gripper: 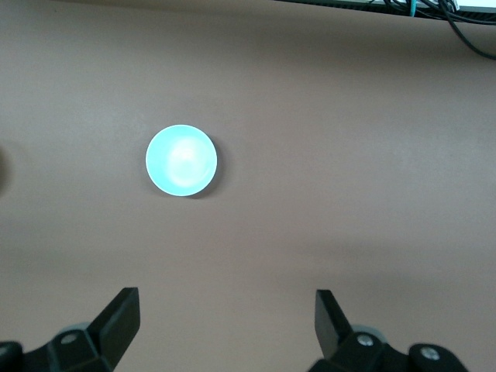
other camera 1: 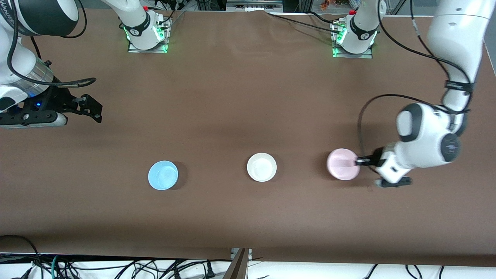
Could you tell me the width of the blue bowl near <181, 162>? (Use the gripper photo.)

Approx. 4.9 inches

